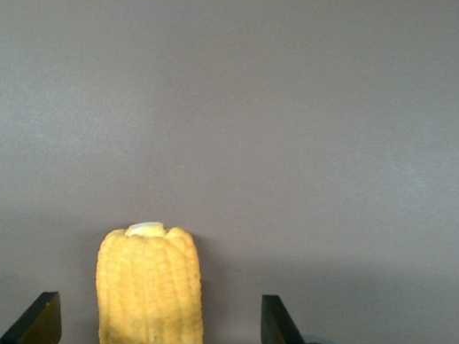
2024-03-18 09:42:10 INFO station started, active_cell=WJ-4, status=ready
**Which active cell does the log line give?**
WJ-4

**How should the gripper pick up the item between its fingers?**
Close the fingers gently on both sides so that it is held firmly without being crushed.

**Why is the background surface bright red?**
The background surface isn't red; it is a plain grey.

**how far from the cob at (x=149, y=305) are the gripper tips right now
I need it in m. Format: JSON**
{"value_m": 0.015}

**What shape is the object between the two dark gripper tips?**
It is roughly a short, upright cylinder with slightly rounded sides.

